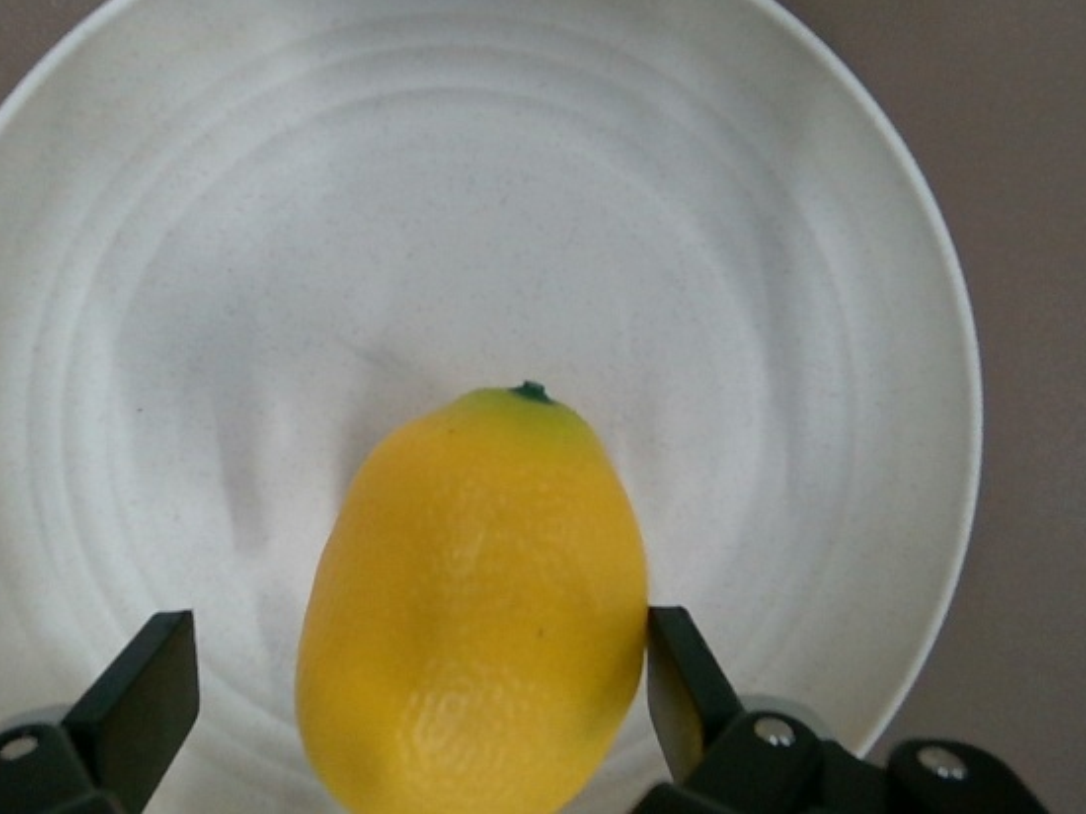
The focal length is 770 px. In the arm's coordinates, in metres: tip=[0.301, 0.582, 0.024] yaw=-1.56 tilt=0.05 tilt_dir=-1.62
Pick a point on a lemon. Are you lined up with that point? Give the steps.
Lemon: at (470, 656)
Where the gripper would land: (422, 621)
Gap right in the image ≈ 0.009 m
Gap up in the image ≈ 0.014 m, ignoring height (the point only appears below the landing spot because of the viewpoint)
Image right, in the arm's axes = (cos(yaw), sin(yaw)) = (cos(-1.56), sin(-1.56)) = (0.011, -1.000)
Image up, in the arm's axes = (-sin(yaw), cos(yaw)) = (1.000, 0.011)
Move = gap right × image right + gap up × image up = 0.009 × (0.011, -1.000) + 0.014 × (1.000, 0.011) = (0.014, -0.009) m
New position = tip + move = (0.301, 0.582) + (0.014, -0.009) = (0.315, 0.573) m
Length of the move = √(0.014² + (-0.009)²) = 0.017 m
Lined up (within 0.02 m)? 0.017 < 0.02, so yes
